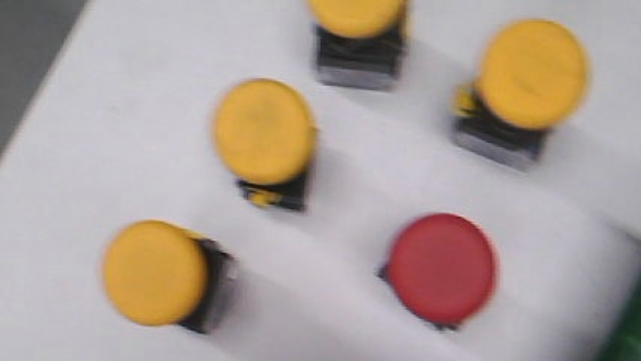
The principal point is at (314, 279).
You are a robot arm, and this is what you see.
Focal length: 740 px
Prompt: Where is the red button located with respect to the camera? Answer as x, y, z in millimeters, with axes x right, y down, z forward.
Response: 45, -4, 258

